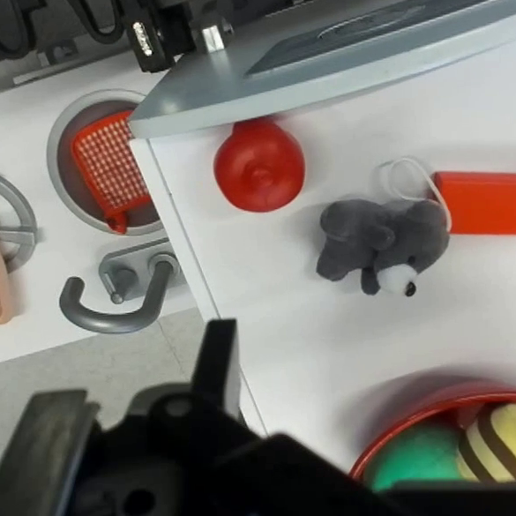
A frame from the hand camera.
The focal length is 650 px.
Would a block dropped immediately to the image-right of the orange-red block seen at x=499, y=203 crowd the space between the orange-red block seen at x=499, y=203 and the green toy seen at x=417, y=454? Answer in JSON.

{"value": "no"}

If the orange-red block seen at x=499, y=203 is going to bump into the grey plush toy seen at x=385, y=238 by moving sideways, it has to move which way in the picture, right or left? Answer in JSON.

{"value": "left"}

